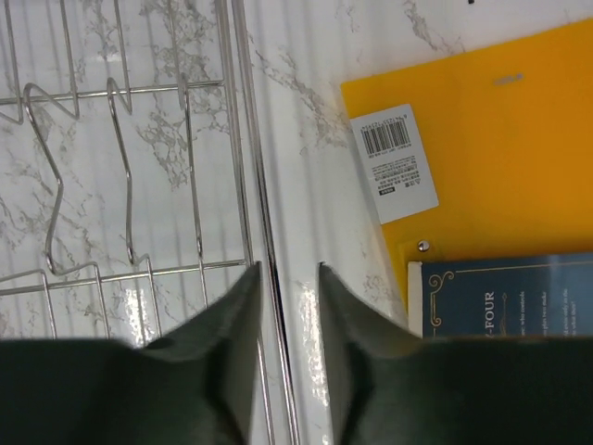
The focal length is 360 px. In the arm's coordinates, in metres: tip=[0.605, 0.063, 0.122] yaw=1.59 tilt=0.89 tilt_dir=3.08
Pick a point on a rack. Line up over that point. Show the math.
Rack: at (67, 102)
Where the gripper would land: (277, 256)
Error right in the image ≈ -0.136 m
Error up in the image ≈ 0.102 m
Image right, in the arm's axes = (cos(yaw), sin(yaw)) = (cos(1.59), sin(1.59)) = (-0.019, 1.000)
Image up, in the arm's axes = (-sin(yaw), cos(yaw)) = (-1.000, -0.019)
Move = error right × image right + error up × image up = -0.136 × (-0.019, 1.000) + 0.102 × (-1.000, -0.019) = (-0.099, -0.138) m
New position = tip + move = (0.605, 0.063) + (-0.099, -0.138) = (0.506, -0.075) m
Distance to move = √((-0.099)² + (-0.138)²) = 0.170 m
Lined up before the move (within 0.02 m)? 0.170 ≥ 0.02, so no
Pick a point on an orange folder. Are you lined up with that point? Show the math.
Orange folder: at (503, 111)
Where the gripper would land: (277, 256)
Error right in the image ≈ 0.159 m
Error up in the image ≈ 0.101 m
Image right, in the arm's axes = (cos(yaw), sin(yaw)) = (cos(1.59), sin(1.59)) = (-0.019, 1.000)
Image up, in the arm's axes = (-sin(yaw), cos(yaw)) = (-1.000, -0.019)
Move = error right × image right + error up × image up = 0.159 × (-0.019, 1.000) + 0.101 × (-1.000, -0.019) = (-0.104, 0.157) m
New position = tip + move = (0.605, 0.063) + (-0.104, 0.157) = (0.501, 0.220) m
Distance to move = √((-0.104)² + 0.157²) = 0.188 m
Lined up (within 0.02 m)? 0.188 ≥ 0.02, so no
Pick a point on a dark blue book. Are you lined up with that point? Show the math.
Dark blue book: at (534, 296)
Where the gripper would land: (277, 256)
Error right in the image ≈ 0.169 m
Error up in the image ≈ -0.026 m
Image right, in the arm's axes = (cos(yaw), sin(yaw)) = (cos(1.59), sin(1.59)) = (-0.019, 1.000)
Image up, in the arm's axes = (-sin(yaw), cos(yaw)) = (-1.000, -0.019)
Move = error right × image right + error up × image up = 0.169 × (-0.019, 1.000) + (-0.026) × (-1.000, -0.019) = (0.023, 0.169) m
New position = tip + move = (0.605, 0.063) + (0.023, 0.169) = (0.628, 0.232) m
Distance to move = √(0.023² + 0.169²) = 0.171 m
Lined up (within 0.02 m)? 0.171 ≥ 0.02, so no
